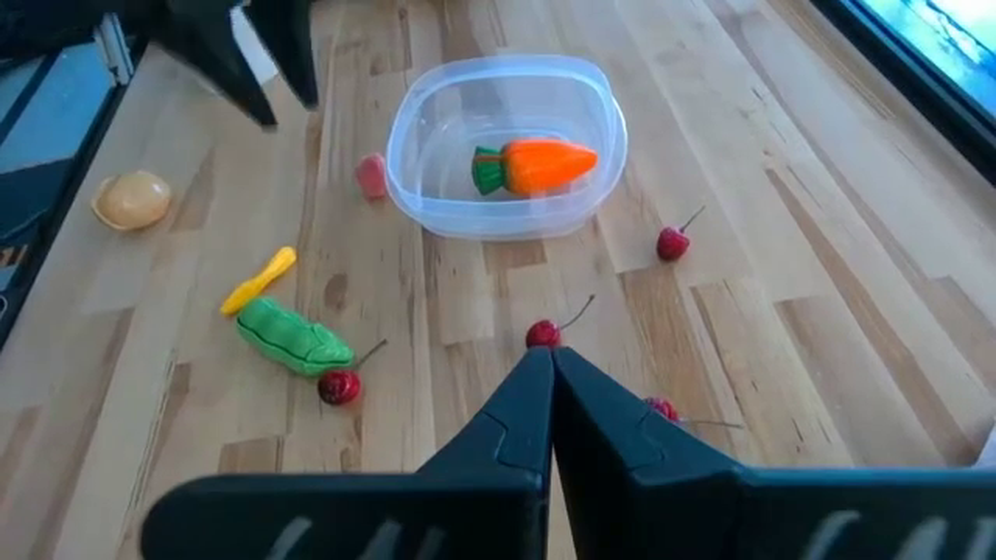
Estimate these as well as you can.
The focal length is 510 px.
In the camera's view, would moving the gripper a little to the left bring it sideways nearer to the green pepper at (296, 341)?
yes
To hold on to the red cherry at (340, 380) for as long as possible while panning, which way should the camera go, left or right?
left
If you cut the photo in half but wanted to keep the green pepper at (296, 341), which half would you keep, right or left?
left
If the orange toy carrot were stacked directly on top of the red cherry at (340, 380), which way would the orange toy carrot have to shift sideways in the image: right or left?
left
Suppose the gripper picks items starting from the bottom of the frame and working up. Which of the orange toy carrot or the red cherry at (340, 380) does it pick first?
the red cherry
